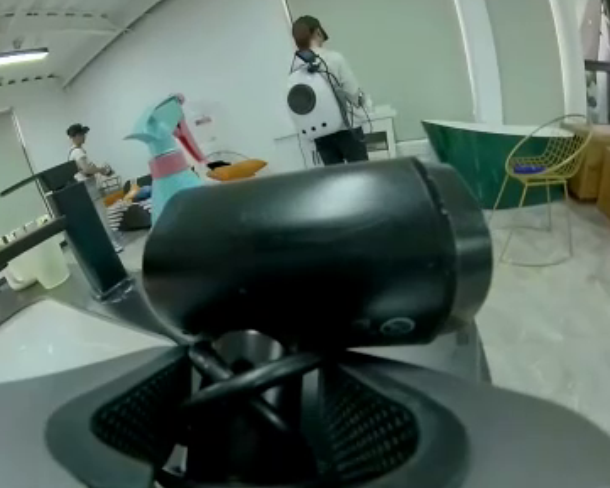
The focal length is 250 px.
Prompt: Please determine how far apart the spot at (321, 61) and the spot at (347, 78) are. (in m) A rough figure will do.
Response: about 0.2 m

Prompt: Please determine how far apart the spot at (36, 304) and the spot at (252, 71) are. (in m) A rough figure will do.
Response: about 2.7 m

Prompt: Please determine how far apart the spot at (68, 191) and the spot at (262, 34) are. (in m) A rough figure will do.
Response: about 2.6 m

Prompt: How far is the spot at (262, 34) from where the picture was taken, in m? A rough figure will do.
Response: about 2.0 m

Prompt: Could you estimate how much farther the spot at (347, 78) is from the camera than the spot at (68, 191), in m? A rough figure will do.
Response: about 1.1 m

